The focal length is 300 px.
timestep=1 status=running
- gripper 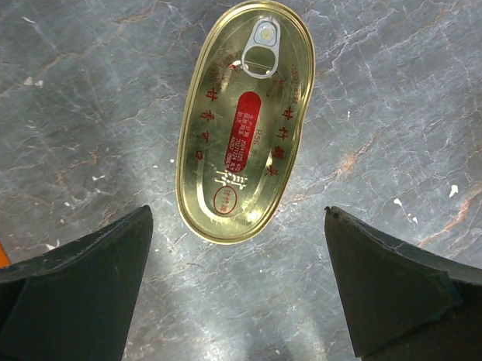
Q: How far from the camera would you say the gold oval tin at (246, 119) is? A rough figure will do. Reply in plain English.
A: 18 centimeters from the camera.
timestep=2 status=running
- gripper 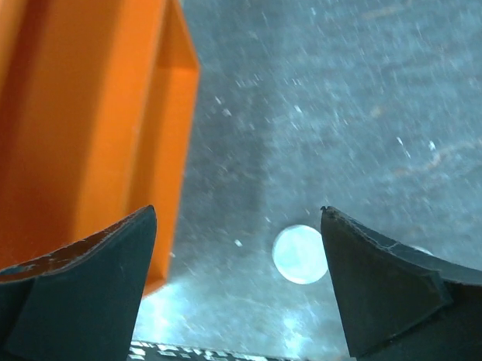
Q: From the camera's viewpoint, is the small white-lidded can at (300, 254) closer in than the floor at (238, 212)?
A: Yep.
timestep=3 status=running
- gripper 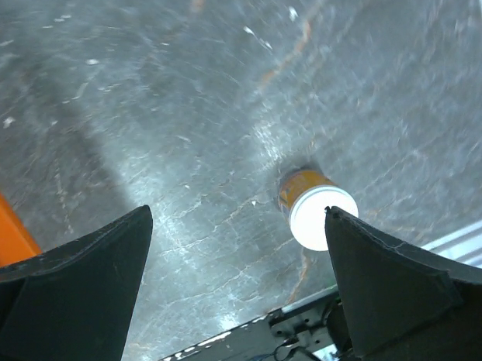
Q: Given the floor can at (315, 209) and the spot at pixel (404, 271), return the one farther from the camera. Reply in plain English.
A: The floor can at (315, 209) lies farther out.
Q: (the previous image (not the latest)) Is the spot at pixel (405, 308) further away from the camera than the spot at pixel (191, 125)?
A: Nope.
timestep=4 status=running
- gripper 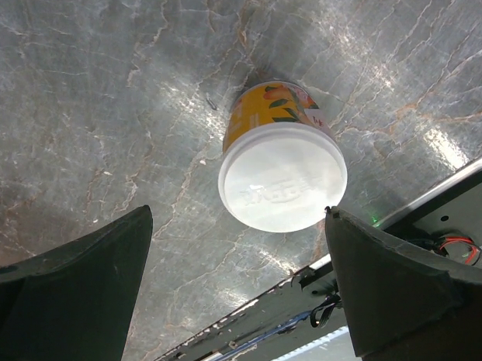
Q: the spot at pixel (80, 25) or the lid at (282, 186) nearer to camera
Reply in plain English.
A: It's the lid at (282, 186).
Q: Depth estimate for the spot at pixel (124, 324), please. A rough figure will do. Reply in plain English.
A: It's roughly 11 centimeters from the lens.
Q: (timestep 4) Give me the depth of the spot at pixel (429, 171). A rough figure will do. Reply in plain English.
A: About 23 centimeters.
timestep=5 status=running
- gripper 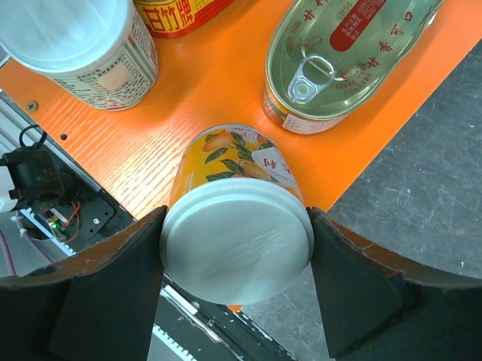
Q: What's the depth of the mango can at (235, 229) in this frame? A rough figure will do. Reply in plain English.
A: That's 12 centimeters.
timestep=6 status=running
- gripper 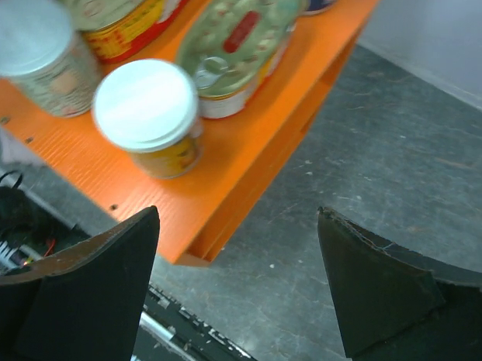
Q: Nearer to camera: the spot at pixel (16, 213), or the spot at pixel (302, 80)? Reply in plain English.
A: The nearer one is the spot at pixel (302, 80).
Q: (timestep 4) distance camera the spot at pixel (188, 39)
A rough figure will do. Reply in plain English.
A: It's about 18 centimeters away.
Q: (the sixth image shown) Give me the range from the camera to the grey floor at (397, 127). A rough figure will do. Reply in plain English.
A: Close to 66 centimeters.
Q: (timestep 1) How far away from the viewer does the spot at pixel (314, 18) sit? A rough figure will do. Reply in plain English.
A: It's about 21 centimeters away.
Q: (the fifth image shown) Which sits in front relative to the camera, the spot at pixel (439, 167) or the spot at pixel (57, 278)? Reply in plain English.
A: The spot at pixel (57, 278) is closer to the camera.
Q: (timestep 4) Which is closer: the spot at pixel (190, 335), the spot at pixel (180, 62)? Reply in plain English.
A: Should be the spot at pixel (180, 62).
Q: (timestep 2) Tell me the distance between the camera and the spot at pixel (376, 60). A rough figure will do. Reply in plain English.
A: Its depth is about 48 centimeters.
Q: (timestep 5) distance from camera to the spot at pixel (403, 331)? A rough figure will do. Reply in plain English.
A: Roughly 6 centimeters from the viewpoint.
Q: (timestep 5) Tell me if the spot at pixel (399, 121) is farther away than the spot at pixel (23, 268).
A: Nope.
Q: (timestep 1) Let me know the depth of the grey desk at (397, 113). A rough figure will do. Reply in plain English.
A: 23 centimeters or so.
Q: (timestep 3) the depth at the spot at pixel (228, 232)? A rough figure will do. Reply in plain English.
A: Roughly 37 centimeters.
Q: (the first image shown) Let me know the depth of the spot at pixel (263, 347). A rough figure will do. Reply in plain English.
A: The depth is 29 centimeters.
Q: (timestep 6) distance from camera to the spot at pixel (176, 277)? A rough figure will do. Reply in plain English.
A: I'd say 56 centimeters.
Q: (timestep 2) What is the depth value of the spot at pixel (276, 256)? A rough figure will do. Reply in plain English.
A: Looks like 37 centimeters.
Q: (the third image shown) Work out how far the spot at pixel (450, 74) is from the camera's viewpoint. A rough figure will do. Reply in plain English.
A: 33 centimeters, roughly.
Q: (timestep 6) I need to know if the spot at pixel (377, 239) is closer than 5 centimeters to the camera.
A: Nope.
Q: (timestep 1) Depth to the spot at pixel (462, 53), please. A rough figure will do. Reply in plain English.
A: Maybe 22 centimeters.
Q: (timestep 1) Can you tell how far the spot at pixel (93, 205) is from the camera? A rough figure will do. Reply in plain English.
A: Roughly 24 centimeters from the viewpoint.
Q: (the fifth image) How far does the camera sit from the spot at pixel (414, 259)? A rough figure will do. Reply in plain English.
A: Approximately 54 centimeters.
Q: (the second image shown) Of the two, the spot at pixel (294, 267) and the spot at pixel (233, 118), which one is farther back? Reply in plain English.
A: The spot at pixel (233, 118) is further away.
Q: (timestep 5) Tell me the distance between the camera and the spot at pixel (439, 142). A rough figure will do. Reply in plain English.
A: It's 56 centimeters away.
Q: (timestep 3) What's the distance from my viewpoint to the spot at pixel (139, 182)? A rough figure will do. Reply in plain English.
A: The depth is 34 centimeters.
